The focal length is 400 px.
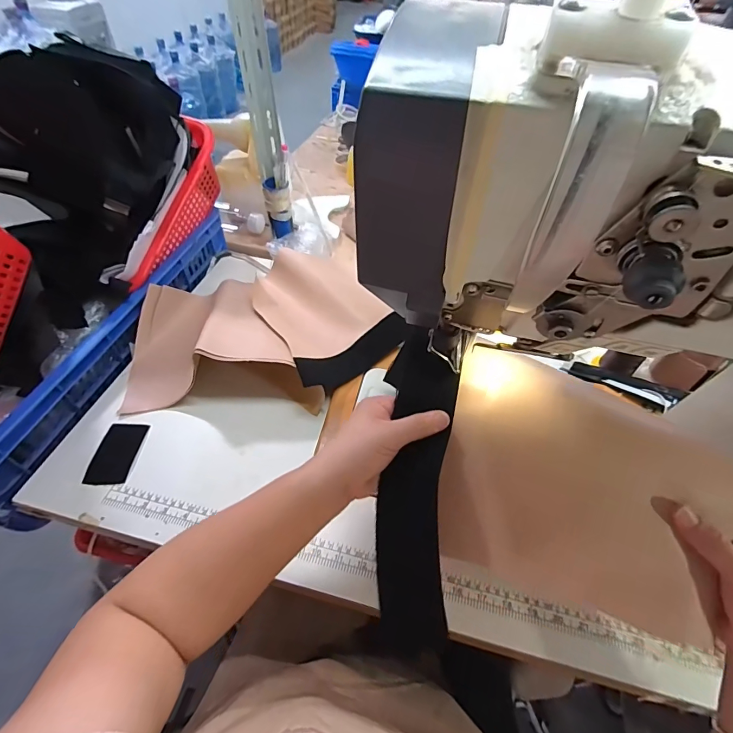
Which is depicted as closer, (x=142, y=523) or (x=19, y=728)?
(x=19, y=728)

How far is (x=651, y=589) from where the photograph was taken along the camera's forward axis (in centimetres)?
30.2

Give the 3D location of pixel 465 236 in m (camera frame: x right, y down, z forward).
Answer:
(0.052, -0.068, 0.209)

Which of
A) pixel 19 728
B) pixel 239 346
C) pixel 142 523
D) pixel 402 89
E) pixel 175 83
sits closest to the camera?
pixel 402 89

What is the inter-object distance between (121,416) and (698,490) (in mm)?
619

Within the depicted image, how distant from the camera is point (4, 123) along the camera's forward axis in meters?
0.557

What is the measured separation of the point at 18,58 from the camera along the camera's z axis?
1.678ft

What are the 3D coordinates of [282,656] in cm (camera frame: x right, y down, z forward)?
(-10.3, 35.8, 49.5)

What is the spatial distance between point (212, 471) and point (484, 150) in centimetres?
45.3

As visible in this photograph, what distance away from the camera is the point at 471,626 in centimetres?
39.8

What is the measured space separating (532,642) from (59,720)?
14.76 inches

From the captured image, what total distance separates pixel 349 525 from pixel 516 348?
278mm

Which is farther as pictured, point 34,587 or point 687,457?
point 34,587

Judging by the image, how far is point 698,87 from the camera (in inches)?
6.11

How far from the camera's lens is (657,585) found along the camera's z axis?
0.300 metres

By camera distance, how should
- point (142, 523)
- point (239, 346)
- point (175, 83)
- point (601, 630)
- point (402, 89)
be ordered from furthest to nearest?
point (175, 83), point (239, 346), point (142, 523), point (601, 630), point (402, 89)

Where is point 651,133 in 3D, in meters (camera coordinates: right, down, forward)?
(0.112, -0.092, 0.158)

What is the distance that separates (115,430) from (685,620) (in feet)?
1.991

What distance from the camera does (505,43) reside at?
0.169 m

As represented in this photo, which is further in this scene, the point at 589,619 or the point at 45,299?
the point at 45,299

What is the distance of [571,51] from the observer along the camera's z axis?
147 mm

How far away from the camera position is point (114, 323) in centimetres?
57.3

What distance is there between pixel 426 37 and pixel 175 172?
546 mm
